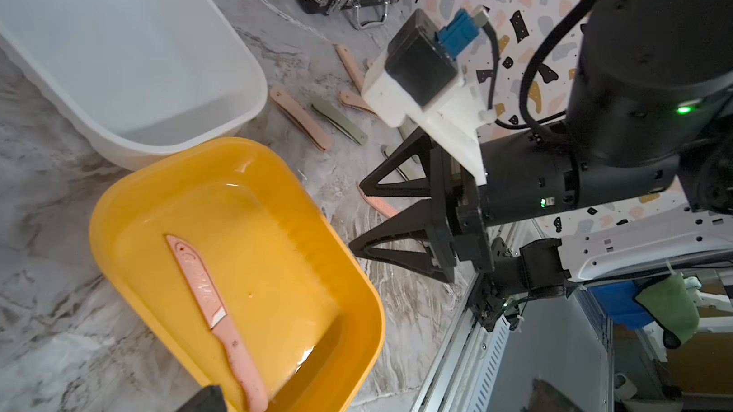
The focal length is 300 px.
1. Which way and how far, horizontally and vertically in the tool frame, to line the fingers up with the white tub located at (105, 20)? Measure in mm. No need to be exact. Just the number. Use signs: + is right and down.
[-257, -122]
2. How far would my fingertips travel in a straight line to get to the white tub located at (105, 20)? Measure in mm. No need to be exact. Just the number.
398
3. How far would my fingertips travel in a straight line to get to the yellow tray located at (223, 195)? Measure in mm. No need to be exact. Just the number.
278
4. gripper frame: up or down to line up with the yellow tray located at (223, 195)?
down
